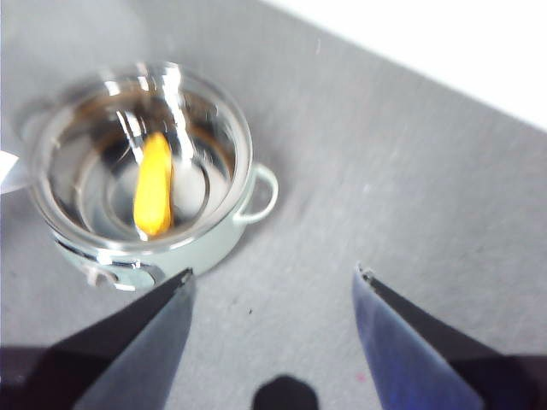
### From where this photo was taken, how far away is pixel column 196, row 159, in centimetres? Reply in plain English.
The camera sees pixel column 196, row 159 at a depth of 52.1 centimetres.

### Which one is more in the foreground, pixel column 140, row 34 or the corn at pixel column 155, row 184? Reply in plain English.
Looking at pixel column 140, row 34 and the corn at pixel column 155, row 184, the camera sits closer to the corn at pixel column 155, row 184.

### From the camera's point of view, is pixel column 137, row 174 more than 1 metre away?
No

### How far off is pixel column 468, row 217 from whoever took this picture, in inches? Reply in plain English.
Pixel column 468, row 217 appears at a camera distance of 23.2 inches.

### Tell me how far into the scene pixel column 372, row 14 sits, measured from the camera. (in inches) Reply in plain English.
In camera coordinates, pixel column 372, row 14 has a depth of 26.2 inches.

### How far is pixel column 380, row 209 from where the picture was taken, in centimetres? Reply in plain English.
The distance between the lens and pixel column 380, row 209 is 57.9 centimetres.

